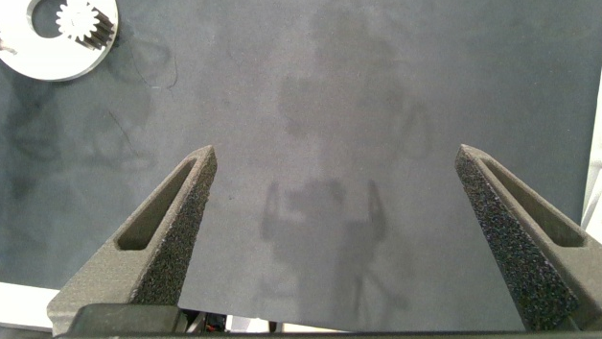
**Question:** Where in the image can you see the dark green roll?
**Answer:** I don't see a dark green roll.

